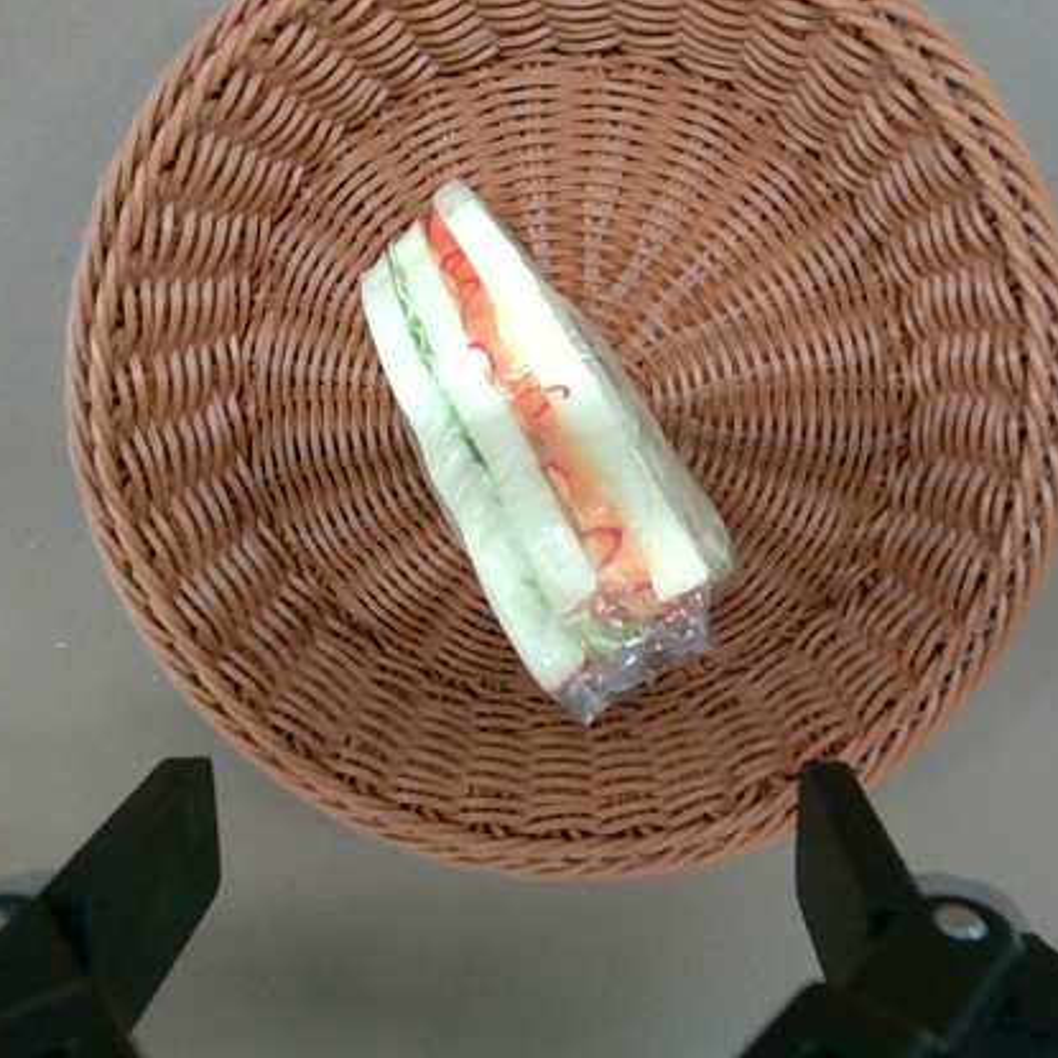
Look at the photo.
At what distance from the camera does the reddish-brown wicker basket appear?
30.6 cm

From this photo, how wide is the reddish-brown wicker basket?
28.8 cm

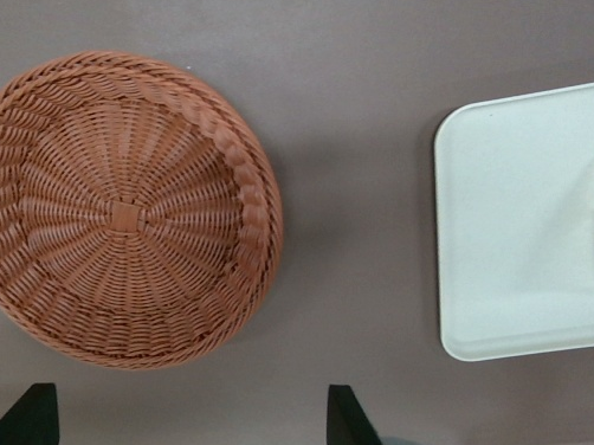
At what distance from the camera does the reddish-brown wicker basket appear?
43.7 cm

